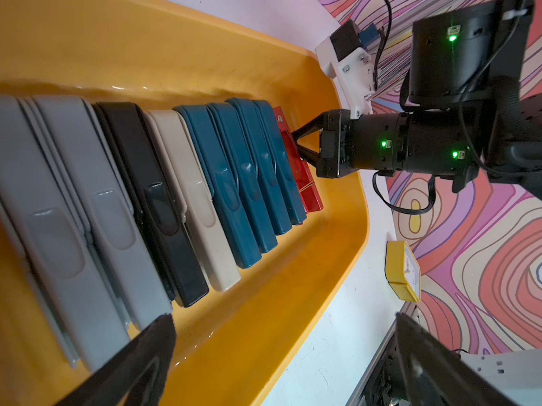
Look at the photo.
| farther one between point (151, 307) and point (467, 129) | point (467, 129) |
| point (71, 382) depth | 5.7 inches |
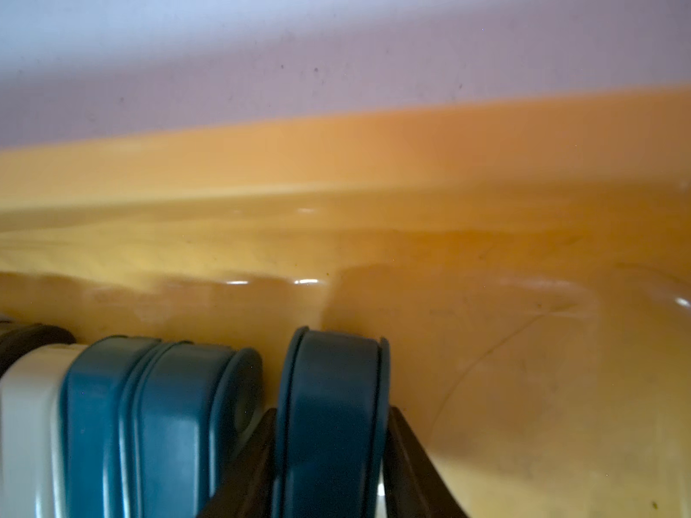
| point (528, 73) depth | 3.4 inches |
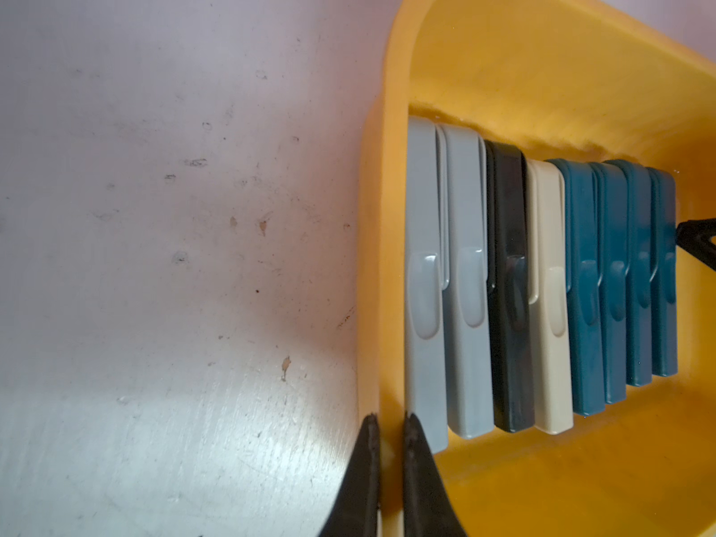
| point (328, 222) depth | 5.9 inches |
